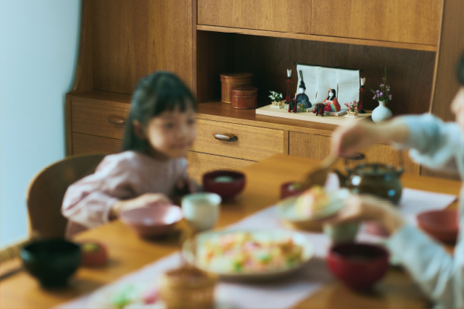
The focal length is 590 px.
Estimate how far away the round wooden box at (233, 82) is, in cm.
316.2
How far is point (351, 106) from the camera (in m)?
2.87
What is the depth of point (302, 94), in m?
2.94
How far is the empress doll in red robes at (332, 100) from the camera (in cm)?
284.6
